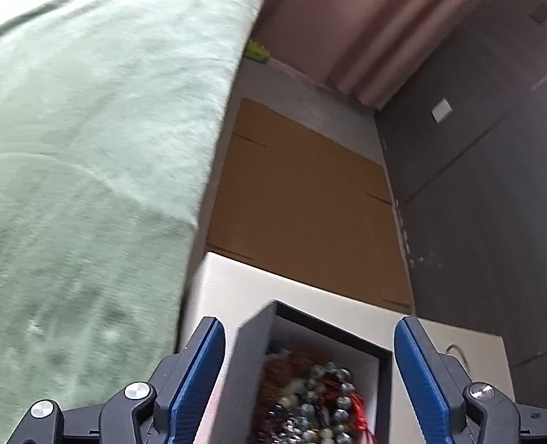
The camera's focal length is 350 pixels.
For the bed seen at (x=24, y=123) and the black box seen at (x=221, y=416), which is farther from the camera? bed
Which sits in front relative to the camera, the desk seen at (x=227, y=292) or the point at (x=218, y=443)? point at (x=218, y=443)
does the point at (x=426, y=18) sit further than 200cm away from the lens No
What is the Euclidean distance between the bed seen at (x=24, y=123) and the black box seen at (x=221, y=416), in centimeters? 28.9
I'd like the distance from the camera to the point at (x=465, y=40). (in centimeters) 116.7
From where this photo was taken, how far away is the point at (x=537, y=352), in centimeters? 58.9
If I'm looking through this camera, how far away is the point at (x=473, y=166), in centimeters? 98.4
